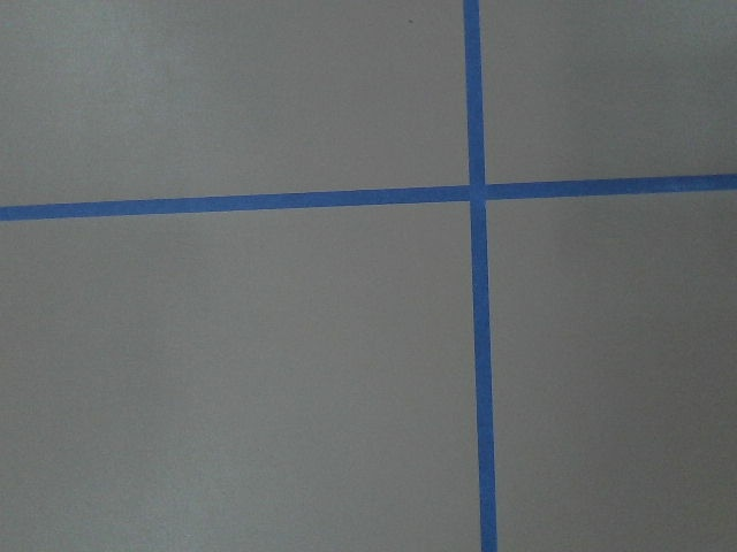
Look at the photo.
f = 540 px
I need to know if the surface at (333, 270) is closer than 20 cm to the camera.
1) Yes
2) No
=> 2
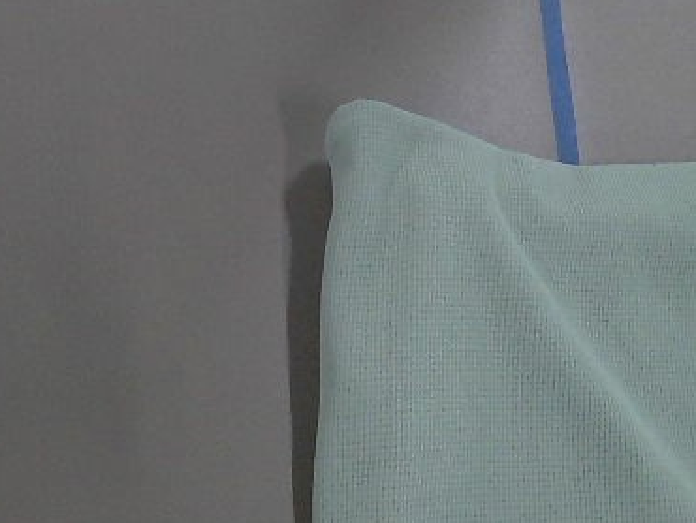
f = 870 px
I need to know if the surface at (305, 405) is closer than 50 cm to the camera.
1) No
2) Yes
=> 2
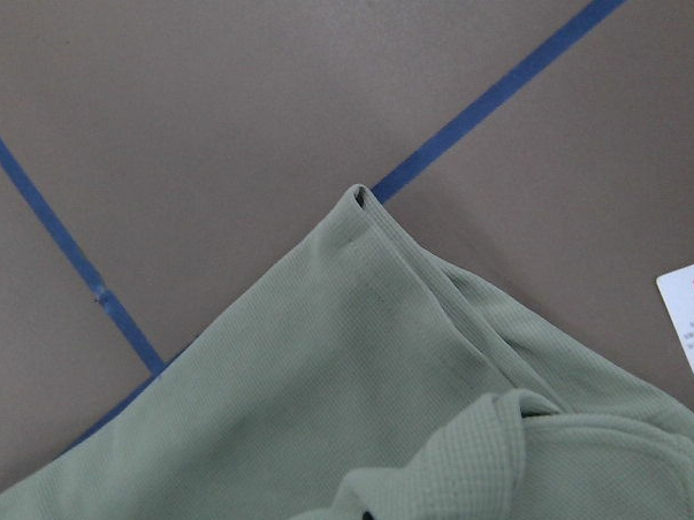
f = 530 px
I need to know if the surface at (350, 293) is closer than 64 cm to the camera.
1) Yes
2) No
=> 1
